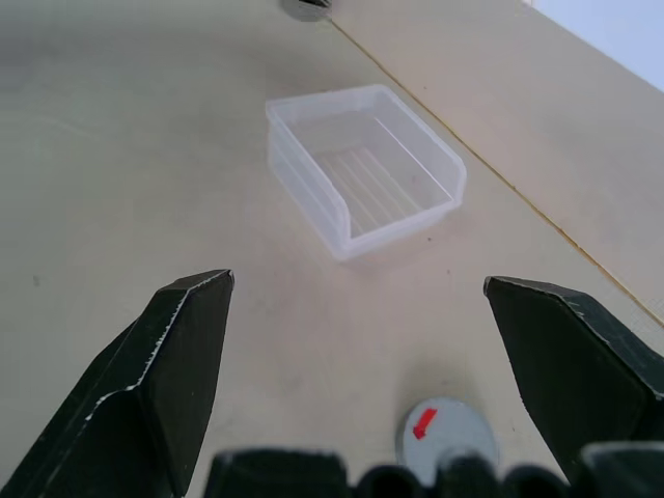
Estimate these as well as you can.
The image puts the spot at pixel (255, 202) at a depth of 260 mm.
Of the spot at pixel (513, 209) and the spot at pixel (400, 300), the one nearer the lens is the spot at pixel (400, 300).
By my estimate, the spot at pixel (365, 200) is 288 mm from the camera.
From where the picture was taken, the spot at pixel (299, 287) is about 229 mm away.
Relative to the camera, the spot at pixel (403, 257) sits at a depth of 262 mm.
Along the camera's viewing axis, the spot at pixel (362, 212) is 280 mm out.
